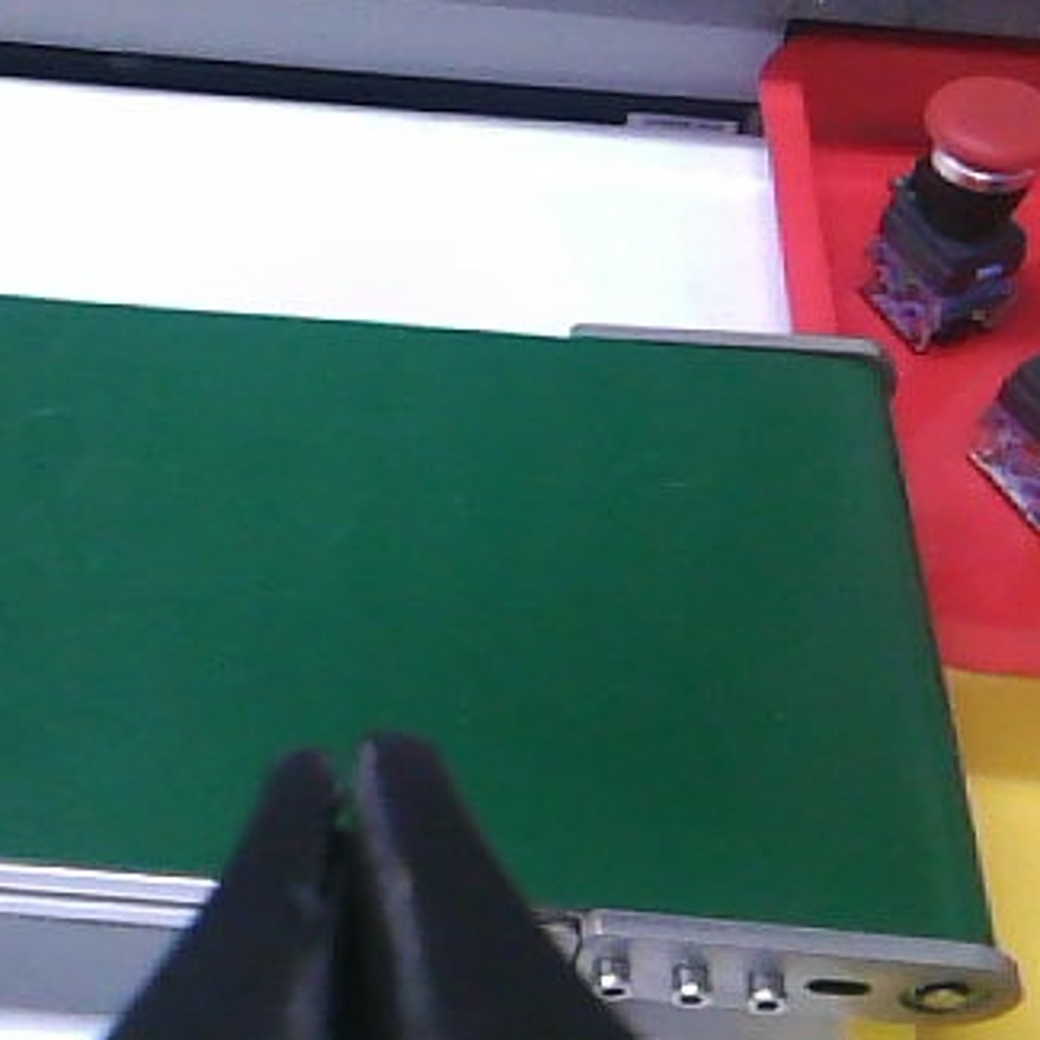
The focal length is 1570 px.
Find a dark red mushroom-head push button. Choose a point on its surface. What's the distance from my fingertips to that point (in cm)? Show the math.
Where the fingertips would meet: at (381, 869), depth ≈ 11.7 cm
Dark red mushroom-head push button: at (945, 251), depth ≈ 45.4 cm
Ahead = object depth - fingertip depth = 45.4 - 11.7 = 33.7 cm
Right of the fingertips ≈ 17.0 cm
Down from the fingertips ≈ -8.5 cm
Distance = √(ahead² + right² + down²) = √(33.7² + 17.0² + (-8.5)²) = 38.7 cm
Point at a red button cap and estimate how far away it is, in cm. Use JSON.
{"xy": [996, 123], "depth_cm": 43.1}
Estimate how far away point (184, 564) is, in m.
0.34
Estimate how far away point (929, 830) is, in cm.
30.5
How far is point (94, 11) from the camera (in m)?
0.55
